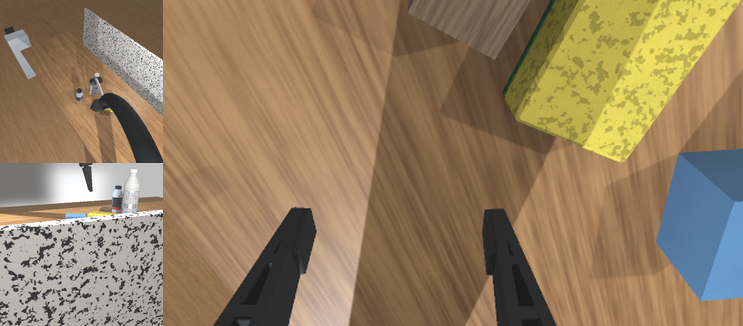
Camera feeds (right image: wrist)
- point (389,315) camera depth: 13.1 inches.
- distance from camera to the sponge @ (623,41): 8.2 inches.
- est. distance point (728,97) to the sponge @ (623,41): 4.1 inches.
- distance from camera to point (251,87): 9.4 inches.
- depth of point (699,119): 10.8 inches.
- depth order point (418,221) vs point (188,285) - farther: Point (188,285).
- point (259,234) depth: 11.3 inches.
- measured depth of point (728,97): 10.6 inches.
